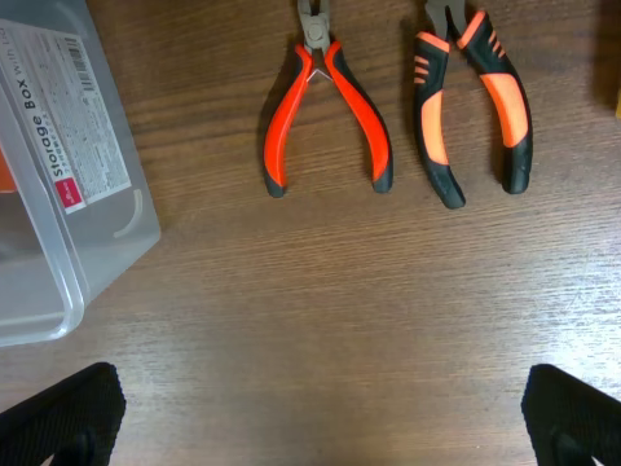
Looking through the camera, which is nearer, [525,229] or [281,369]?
[525,229]

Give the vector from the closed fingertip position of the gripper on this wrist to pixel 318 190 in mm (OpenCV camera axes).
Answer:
(3, -60, 155)

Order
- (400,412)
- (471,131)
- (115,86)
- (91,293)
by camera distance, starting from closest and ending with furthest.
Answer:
(91,293) → (471,131) → (115,86) → (400,412)

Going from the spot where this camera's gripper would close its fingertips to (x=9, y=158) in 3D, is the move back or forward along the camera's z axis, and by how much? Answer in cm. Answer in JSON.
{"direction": "forward", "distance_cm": 6.8}

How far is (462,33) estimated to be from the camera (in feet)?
0.648

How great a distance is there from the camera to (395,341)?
27.5cm

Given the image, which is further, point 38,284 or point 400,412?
point 400,412

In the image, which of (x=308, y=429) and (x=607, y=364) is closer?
(x=607, y=364)

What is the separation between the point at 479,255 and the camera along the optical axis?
246 millimetres

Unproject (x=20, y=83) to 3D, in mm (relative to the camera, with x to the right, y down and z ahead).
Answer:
(-118, -61, 172)

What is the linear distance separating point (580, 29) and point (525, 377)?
8.06 inches

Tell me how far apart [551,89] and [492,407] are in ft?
0.666

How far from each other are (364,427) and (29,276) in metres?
0.256

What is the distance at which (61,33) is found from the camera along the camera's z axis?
8.15 inches

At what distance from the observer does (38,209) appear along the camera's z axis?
0.567ft

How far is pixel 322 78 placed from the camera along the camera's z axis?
22.9cm

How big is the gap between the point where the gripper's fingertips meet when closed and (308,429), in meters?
0.245

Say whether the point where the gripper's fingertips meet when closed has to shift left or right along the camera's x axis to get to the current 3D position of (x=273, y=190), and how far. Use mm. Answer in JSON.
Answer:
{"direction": "left", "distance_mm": 24}

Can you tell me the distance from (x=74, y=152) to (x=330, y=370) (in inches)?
8.09

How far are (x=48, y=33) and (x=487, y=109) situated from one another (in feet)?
0.717

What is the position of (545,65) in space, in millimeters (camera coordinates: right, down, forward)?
(119, -85, 207)

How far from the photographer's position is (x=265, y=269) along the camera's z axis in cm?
27.4

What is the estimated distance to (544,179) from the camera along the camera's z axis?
22.5 centimetres

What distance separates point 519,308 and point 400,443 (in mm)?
133

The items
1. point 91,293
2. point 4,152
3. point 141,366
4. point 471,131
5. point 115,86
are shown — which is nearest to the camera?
point 4,152

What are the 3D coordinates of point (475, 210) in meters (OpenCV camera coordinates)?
(0.095, -0.013, 0.238)

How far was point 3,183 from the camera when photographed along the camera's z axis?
0.285 metres
